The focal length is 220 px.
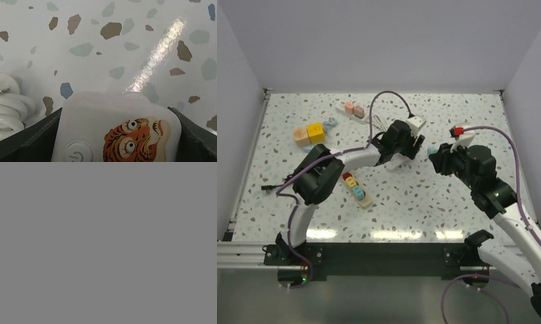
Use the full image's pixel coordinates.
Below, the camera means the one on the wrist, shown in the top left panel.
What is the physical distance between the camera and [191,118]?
186mm

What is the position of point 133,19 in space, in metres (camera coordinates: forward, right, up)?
(0.205, 0.024, 0.058)

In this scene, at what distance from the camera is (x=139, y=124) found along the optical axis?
0.09 meters

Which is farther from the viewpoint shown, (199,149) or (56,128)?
(56,128)

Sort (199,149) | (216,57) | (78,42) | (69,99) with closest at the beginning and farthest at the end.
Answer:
(199,149) → (69,99) → (216,57) → (78,42)

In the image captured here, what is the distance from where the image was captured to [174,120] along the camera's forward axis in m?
0.10

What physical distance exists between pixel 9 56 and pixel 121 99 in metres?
0.16

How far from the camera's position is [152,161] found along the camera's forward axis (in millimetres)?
90

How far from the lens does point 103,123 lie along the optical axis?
0.10m

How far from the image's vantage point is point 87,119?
9.6 centimetres

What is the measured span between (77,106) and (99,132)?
0.60 inches

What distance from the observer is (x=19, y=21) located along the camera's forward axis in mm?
227

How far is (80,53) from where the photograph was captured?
211 mm

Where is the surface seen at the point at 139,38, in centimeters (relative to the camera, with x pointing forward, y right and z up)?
(20.2, 2.9, 4.0)

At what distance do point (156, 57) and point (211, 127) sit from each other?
0.256 feet

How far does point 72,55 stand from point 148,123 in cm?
13.7

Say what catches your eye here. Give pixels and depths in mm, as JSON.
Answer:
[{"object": "white socket block", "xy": [115, 154], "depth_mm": 92}]
